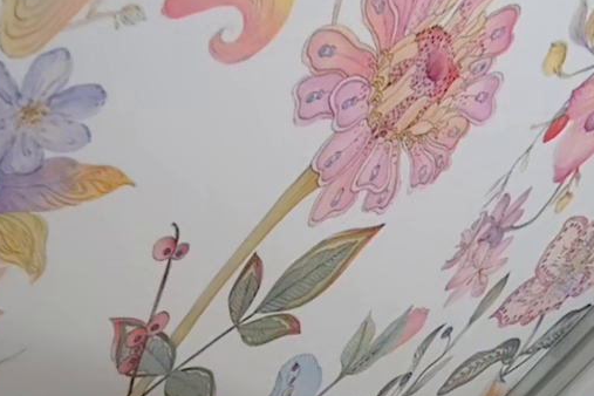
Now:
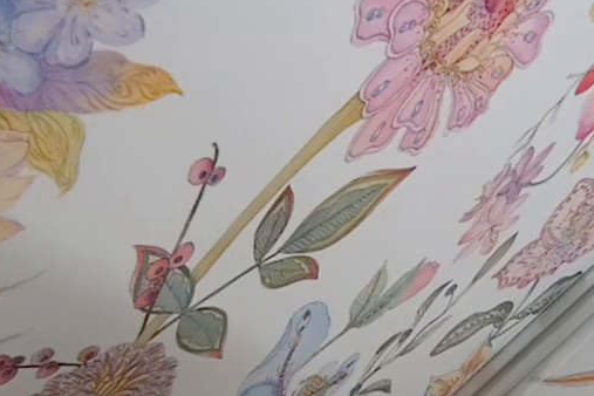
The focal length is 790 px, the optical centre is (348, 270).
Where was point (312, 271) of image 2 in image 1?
[293, 326]
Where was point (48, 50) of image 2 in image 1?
[3, 163]
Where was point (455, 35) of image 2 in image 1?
[401, 105]
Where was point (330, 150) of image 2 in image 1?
[292, 218]
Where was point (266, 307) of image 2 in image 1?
[252, 363]
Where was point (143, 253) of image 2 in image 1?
[119, 324]
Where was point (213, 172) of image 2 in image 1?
[177, 248]
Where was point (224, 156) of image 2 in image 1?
[185, 233]
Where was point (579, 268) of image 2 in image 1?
[588, 300]
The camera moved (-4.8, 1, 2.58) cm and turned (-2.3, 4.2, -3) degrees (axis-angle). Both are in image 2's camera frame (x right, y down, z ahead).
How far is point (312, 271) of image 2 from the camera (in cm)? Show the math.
In image 1: (293, 326)
Lens distortion: small
Corrected for the turn = (293, 326) rotated by (2.3, -4.2, 3) degrees = (233, 290)
Disparity in x = 233 − 312 = -79 px
Pixels from centre = 233 − 348 = -115 px
Depth = (focal length × move right − pixels from centre × move ahead) ÷ disparity = (790 × (-4.8) − (-115) × 2.58) ÷ (-79) = (-3792 − (-296.7)) ÷ (-79) = -3495.3 ÷ (-79) = 44.2 cm
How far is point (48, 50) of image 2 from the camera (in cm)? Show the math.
In image 1: (3, 163)
Lens distortion: small, but non-square pixels can throw off triangulation
Depth ≈ 24.2 cm
